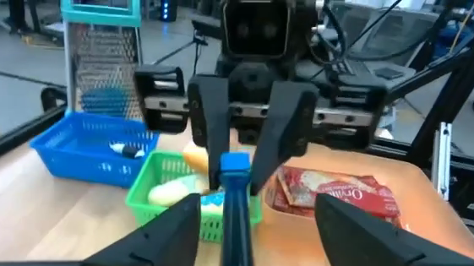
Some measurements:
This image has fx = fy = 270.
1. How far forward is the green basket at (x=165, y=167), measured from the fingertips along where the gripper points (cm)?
27
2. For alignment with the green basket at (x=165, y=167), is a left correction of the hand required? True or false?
true
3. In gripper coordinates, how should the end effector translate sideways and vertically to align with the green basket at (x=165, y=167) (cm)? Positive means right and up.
-11, -10
